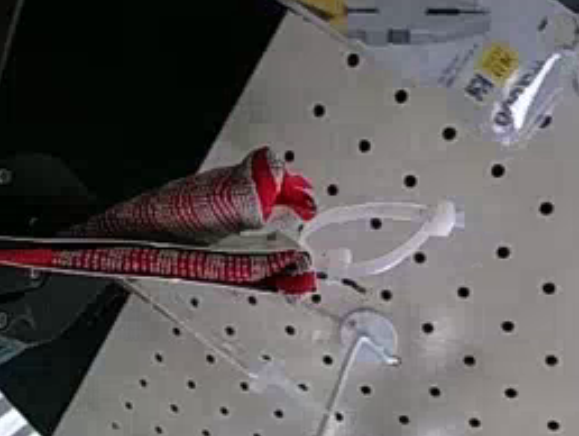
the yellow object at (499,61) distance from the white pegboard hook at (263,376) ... 236 mm
